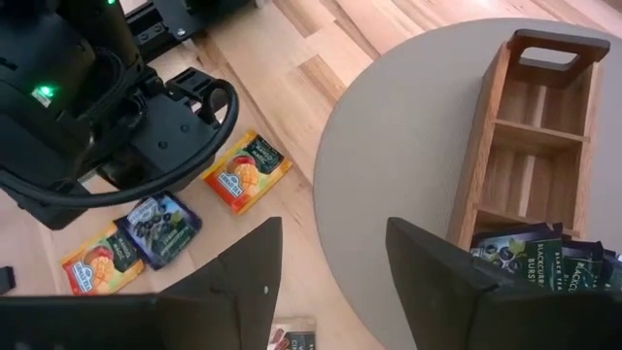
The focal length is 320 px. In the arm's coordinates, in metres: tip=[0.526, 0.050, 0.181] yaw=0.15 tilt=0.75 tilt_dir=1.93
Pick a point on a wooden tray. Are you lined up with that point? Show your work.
Wooden tray: at (523, 186)
Spot straight below the gripper: (358, 272)
Offset right in the image ≈ 0.147 m
Offset up in the image ≈ 0.071 m
Image right, in the arm's axes = (cos(yaw), sin(yaw)) = (cos(0.15), sin(0.15)) = (0.989, 0.149)
Image up, in the arm's axes = (-sin(yaw), cos(yaw)) = (-0.149, 0.989)
Move = offset right * image right + offset up * image up = 0.147 * (0.989, 0.149) + 0.071 * (-0.149, 0.989) = (0.135, 0.092) m
New position = tip + move = (0.526, 0.050) + (0.135, 0.092) = (0.661, 0.142) m
Distance to move = sqrt(0.135^2 + 0.092^2) = 0.163 m
Lined up (within 0.02 m)? 0.163 >= 0.02, so no
